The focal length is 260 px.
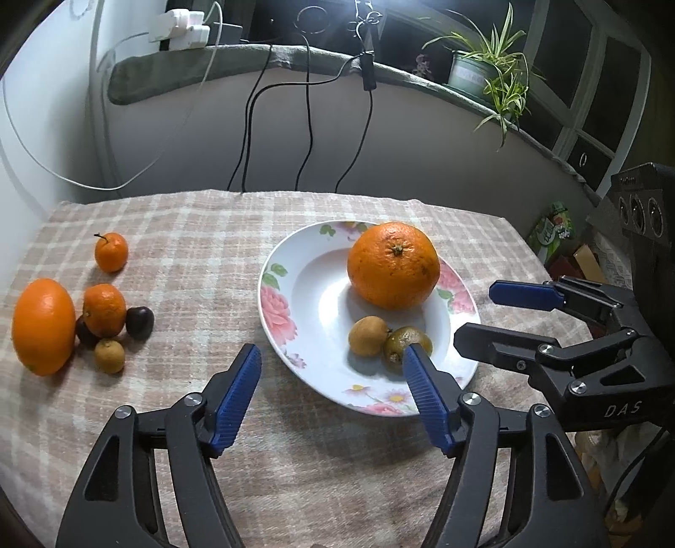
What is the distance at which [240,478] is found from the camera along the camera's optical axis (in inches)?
4.32

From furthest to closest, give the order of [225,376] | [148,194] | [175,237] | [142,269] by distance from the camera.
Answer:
[148,194]
[175,237]
[142,269]
[225,376]

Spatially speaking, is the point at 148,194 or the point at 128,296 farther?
the point at 148,194

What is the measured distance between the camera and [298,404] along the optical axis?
0.493 ft

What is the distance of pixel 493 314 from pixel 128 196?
0.63 meters

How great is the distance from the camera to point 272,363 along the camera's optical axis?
167mm

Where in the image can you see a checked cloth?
(203, 236)

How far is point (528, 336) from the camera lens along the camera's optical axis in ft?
0.29

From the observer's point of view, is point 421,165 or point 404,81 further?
point 421,165

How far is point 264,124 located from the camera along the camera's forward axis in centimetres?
35.9

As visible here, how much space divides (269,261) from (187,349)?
0.290 ft

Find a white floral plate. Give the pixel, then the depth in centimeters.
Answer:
(295, 295), 19.0 centimeters

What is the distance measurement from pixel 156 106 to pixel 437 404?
0.50 metres

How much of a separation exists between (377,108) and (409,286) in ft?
1.15

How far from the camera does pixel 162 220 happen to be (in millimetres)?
235

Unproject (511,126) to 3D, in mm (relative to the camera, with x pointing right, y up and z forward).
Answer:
(400, 342, 401)

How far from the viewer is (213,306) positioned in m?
0.19

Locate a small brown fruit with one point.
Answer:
[109, 356]

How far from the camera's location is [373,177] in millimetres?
472

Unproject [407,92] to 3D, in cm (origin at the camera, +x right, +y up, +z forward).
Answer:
(12.9, 32.1, 34.9)

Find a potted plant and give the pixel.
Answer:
[485, 68]

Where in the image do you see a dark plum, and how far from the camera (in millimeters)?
(139, 323), 147 millimeters
